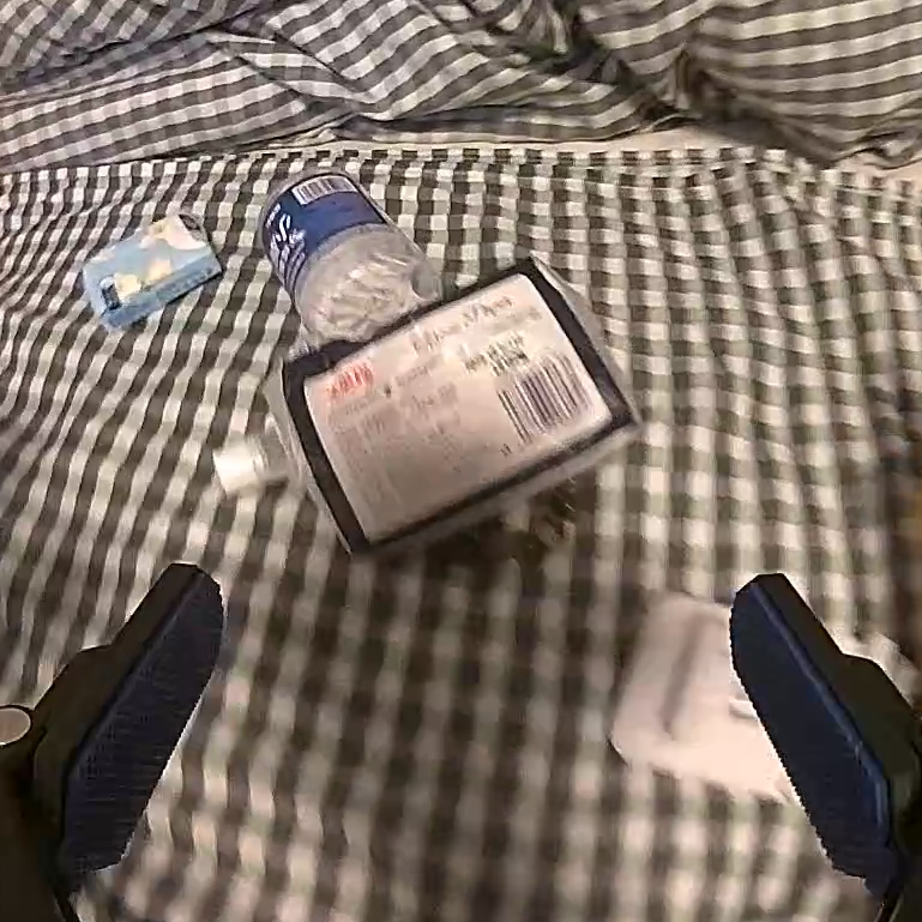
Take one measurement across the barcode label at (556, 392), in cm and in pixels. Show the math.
True span ≈ 3.0 cm
Endpoints: (509, 416), (582, 380)
Apparent span = sqrt((582 - 509)^2 + (416 - 380)^2) = 81 px
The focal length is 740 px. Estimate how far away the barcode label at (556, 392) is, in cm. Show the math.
Depth = focal length * true span / apparent span = 740 * 3.0 / 81 = 27.4 cm
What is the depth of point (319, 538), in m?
0.290
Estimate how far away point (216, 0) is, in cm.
38.0
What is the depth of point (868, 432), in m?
0.293
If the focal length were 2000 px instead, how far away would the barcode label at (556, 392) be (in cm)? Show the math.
Depth = focal length * true span / apparent span = 2000 * 3.0 / 81 = 74.1 cm
